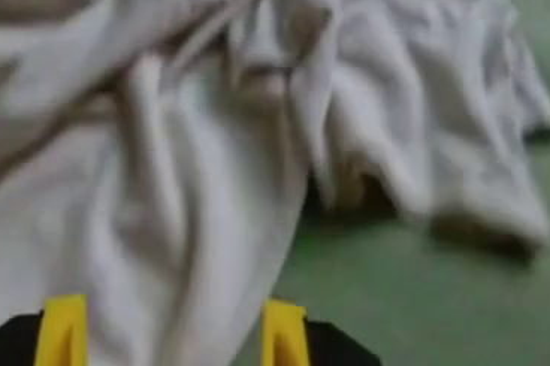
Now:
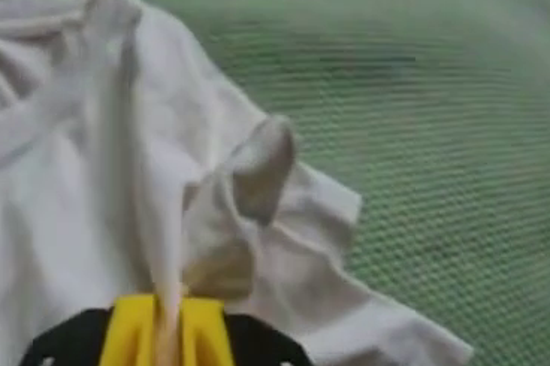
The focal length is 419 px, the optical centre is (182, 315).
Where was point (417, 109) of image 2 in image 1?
[526, 137]
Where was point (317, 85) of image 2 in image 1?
[446, 93]
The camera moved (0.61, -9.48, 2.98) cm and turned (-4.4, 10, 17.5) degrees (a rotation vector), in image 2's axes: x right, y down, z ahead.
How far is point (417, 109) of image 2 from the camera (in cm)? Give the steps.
Match in image 1: (526, 137)
Lens distortion: too large to triangulate
Depth by eye ≈ 27.0 cm
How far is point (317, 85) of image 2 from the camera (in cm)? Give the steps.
Match in image 1: (446, 93)
Lens distortion: too large to triangulate
Depth by eye ≈ 26.5 cm
